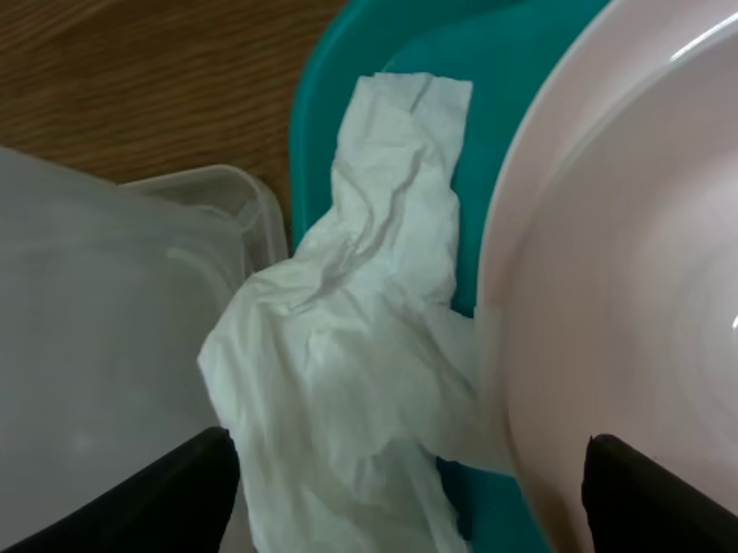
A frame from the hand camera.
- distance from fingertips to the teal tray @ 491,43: 12 cm
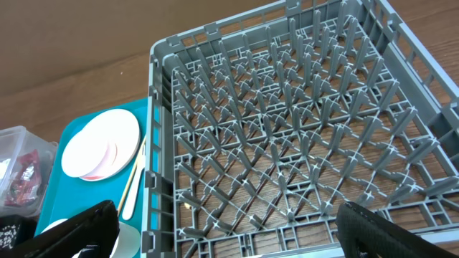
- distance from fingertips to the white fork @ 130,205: 44 cm
